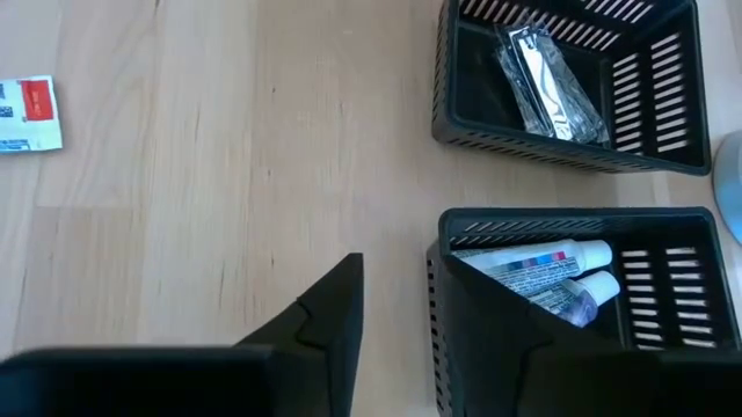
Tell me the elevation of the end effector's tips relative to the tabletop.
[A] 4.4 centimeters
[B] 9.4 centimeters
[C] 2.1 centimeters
B
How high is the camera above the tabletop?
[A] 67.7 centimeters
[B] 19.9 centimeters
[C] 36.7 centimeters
B
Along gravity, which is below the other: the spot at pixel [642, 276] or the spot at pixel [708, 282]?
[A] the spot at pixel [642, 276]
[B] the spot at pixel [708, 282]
A
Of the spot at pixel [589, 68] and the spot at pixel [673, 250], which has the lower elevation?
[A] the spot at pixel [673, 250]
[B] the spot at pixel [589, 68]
B
